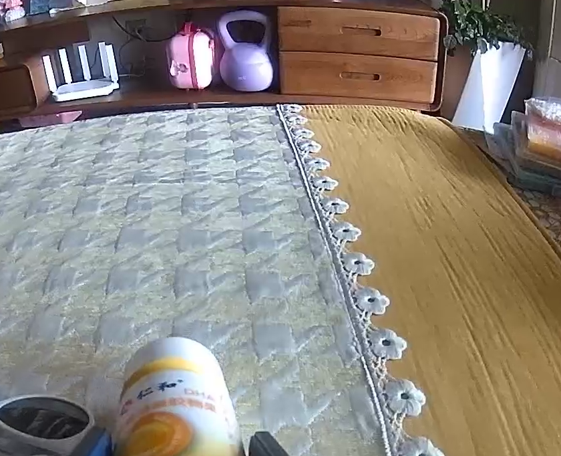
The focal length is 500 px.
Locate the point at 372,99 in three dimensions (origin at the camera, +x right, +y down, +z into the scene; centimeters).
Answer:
(30.6, -41.9, 156.2)

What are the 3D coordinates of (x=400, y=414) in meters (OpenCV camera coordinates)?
(0.059, 0.085, 0.220)

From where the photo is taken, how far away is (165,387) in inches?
5.29

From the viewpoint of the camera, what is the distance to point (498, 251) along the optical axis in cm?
33.9

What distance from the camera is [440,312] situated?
28.2cm

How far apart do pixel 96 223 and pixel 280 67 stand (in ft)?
4.204

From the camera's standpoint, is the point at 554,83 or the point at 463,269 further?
the point at 554,83

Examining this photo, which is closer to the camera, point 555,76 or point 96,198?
point 96,198

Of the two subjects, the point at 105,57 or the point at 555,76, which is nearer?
the point at 555,76

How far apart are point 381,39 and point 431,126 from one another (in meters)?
1.063

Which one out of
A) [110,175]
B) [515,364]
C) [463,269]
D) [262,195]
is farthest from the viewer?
[110,175]

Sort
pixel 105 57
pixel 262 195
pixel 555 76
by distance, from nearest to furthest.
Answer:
pixel 262 195
pixel 555 76
pixel 105 57

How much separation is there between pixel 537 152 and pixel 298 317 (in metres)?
0.306

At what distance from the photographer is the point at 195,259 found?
0.317 m

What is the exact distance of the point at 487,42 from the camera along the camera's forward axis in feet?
4.604

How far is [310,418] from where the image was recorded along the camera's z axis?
0.714ft

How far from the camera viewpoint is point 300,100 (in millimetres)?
1573

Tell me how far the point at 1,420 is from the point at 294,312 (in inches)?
6.49

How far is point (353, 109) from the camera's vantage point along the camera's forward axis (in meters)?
0.548

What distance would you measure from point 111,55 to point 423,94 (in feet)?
3.493

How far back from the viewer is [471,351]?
256 mm

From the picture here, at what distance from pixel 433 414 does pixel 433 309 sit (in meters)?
0.077

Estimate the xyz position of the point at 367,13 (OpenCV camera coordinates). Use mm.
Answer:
(286, -658, 1416)
